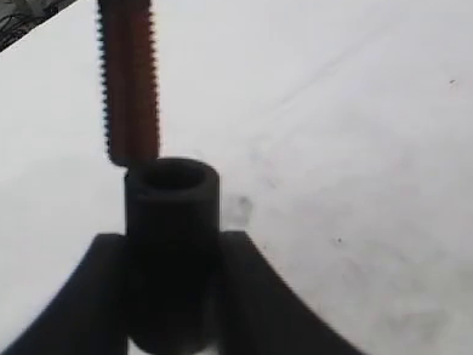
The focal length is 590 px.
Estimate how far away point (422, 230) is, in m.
0.298
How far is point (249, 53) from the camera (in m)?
0.490
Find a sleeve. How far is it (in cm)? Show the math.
Position in the image: (169, 272)
Opposite edges: (125, 257), (219, 258)
Size in pixels = √((219 − 125)² + (258 − 257)²) = 94 px
Real size ≈ 1.7 cm
Depth = focal length × real size ÷ size in pixels = 590 × 1.7 ÷ 94 = 10.7 cm
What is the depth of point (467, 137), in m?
0.332
